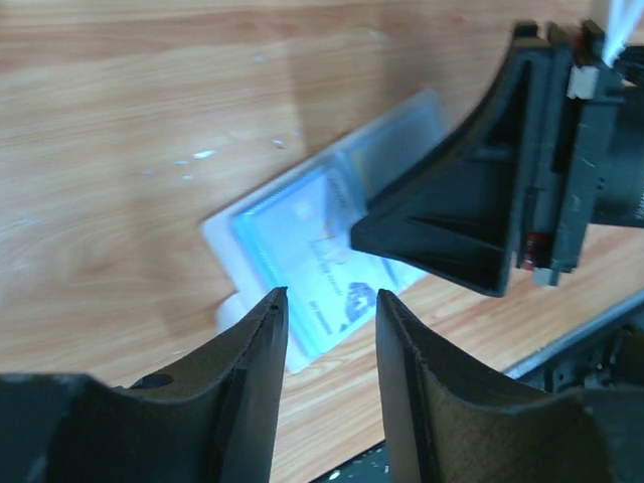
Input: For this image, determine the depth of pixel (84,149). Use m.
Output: 0.187 metres
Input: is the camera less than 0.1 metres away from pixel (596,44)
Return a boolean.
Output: False
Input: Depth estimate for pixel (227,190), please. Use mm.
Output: 218 millimetres
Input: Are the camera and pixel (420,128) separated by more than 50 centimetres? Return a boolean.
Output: False
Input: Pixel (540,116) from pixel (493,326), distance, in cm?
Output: 22.1 centimetres
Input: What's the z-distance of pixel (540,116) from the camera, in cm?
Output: 14.5 centimetres
